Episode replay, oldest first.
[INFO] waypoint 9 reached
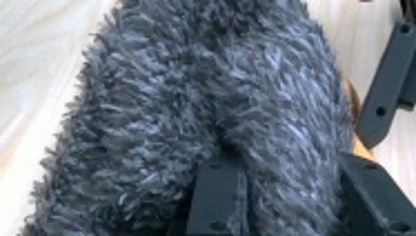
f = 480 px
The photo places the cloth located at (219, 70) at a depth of 9.5 cm.
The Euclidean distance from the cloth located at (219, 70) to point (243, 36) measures 0.8 cm.
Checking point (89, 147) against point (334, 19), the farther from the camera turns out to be point (334, 19).
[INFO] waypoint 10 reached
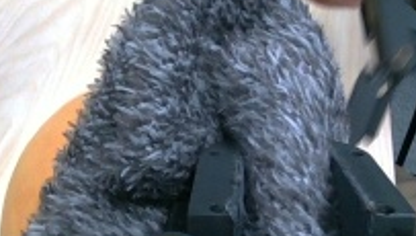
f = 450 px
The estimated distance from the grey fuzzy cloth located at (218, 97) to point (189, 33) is 1.5 cm.
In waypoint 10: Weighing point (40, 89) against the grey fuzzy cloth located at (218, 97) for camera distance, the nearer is the grey fuzzy cloth located at (218, 97).
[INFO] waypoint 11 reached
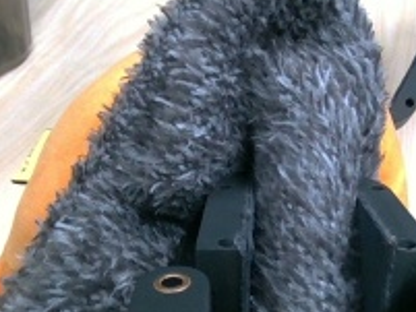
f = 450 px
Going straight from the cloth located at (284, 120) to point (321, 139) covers 0.8 cm.
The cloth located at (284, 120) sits 8.7 cm from the camera.
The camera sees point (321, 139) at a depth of 8.6 cm.
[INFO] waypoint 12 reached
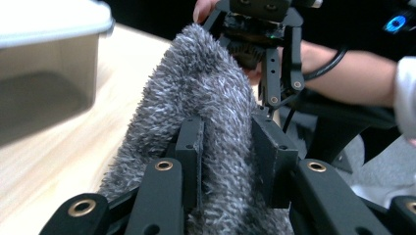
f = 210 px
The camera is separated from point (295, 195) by 7.0 cm.
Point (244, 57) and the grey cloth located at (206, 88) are 11.1 cm apart.
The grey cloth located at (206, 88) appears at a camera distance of 9.8 cm.
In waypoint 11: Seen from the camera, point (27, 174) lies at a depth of 23.7 cm.
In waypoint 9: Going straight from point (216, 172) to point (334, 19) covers 31.7 cm.
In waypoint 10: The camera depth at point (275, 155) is 9.0 cm.
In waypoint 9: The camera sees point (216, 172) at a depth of 9.1 cm.
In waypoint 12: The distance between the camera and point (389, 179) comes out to 140.3 cm.
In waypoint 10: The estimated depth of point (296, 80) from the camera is 9.4 cm.
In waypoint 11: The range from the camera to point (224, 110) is 9.1 cm.
